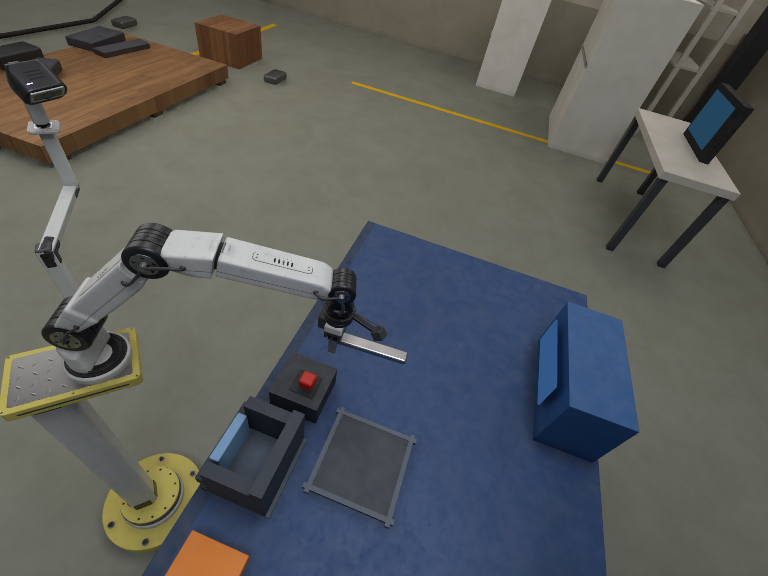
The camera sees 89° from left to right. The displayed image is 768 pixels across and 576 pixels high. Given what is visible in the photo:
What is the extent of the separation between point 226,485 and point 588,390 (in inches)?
36.33

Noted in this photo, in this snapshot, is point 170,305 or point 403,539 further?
point 170,305

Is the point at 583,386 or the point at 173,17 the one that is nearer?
the point at 583,386

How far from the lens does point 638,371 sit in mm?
2535

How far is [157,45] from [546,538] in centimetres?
573.3

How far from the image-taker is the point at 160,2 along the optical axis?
6128 mm

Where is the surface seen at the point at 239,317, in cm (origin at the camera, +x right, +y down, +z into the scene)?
(-85.9, 17.5, 231.1)

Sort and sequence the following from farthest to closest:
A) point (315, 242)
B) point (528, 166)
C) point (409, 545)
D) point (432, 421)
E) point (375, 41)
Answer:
1. point (375, 41)
2. point (528, 166)
3. point (315, 242)
4. point (432, 421)
5. point (409, 545)

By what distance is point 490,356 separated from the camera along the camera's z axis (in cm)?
134.6

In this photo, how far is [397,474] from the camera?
102.0 centimetres

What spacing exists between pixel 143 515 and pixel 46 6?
274.18 inches

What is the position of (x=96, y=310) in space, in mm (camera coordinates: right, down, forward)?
(-548, 43, 740)

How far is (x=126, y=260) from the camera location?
657mm

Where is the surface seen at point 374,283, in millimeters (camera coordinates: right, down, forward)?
(-37, -17, 1494)

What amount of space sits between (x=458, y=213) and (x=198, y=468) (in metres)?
2.70

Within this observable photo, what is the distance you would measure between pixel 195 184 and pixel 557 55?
611.8 cm

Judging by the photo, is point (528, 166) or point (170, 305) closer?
point (170, 305)

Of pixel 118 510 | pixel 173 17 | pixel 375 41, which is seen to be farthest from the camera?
pixel 375 41

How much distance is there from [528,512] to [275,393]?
2.412ft

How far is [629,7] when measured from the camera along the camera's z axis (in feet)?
12.17

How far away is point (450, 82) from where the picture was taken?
5.80 meters

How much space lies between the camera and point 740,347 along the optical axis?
9.365 ft

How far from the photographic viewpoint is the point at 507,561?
36.73 inches
